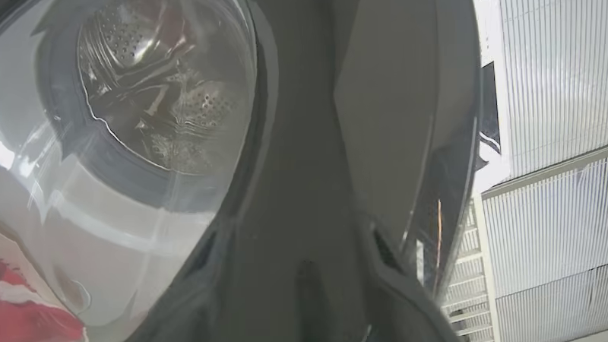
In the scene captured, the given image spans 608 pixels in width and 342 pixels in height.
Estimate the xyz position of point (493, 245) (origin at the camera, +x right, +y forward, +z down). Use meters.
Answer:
(1.073, 2.047, 0.423)

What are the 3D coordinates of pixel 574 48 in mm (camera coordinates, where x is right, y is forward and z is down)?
(1122, 1528, -509)

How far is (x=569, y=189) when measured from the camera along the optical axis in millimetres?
1884

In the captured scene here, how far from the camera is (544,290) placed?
89.92 inches

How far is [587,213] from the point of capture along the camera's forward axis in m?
1.978

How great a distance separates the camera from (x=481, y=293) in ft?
6.927

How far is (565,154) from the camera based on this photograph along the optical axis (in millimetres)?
1790

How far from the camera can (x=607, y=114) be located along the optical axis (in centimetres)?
169.2

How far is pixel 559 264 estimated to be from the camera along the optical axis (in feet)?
7.109

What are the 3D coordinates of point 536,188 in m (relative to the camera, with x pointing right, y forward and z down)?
(1.189, 1.866, 0.089)

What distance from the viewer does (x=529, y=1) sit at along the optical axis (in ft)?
4.686

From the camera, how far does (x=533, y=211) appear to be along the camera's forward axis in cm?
194.1
